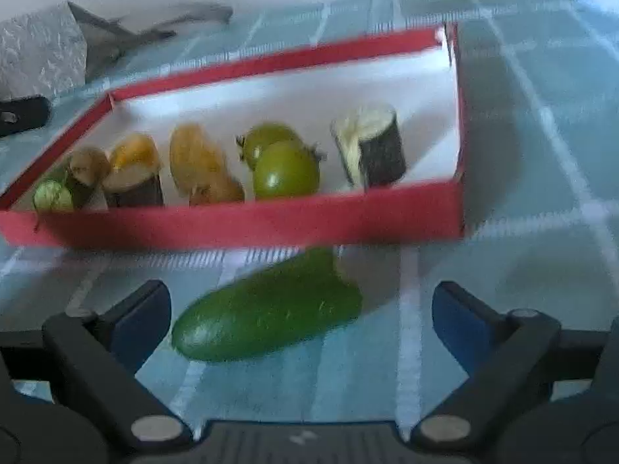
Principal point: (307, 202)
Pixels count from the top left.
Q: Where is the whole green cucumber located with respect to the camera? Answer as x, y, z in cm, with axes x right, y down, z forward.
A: (-0.3, 5.2, 18.8)
